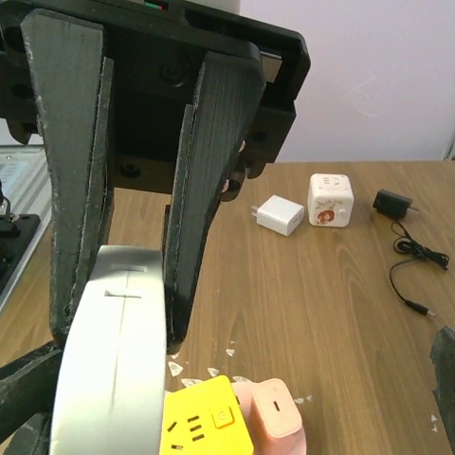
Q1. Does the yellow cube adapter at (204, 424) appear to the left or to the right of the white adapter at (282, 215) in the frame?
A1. Left

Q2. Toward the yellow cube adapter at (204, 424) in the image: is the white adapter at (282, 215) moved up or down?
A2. Down

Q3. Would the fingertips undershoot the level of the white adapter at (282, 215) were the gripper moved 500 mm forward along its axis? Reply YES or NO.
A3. NO

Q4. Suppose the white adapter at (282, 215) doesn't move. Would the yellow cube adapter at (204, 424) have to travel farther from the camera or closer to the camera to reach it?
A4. Farther

